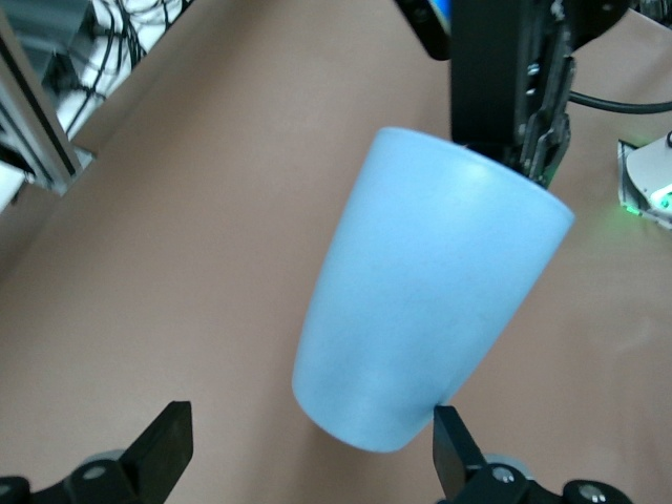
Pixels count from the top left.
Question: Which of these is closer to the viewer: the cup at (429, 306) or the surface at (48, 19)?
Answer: The cup at (429, 306)

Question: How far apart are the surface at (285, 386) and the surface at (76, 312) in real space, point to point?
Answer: ~26.8 centimeters

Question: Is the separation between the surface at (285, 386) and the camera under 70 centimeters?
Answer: Yes

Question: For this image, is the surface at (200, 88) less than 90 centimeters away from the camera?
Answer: Yes

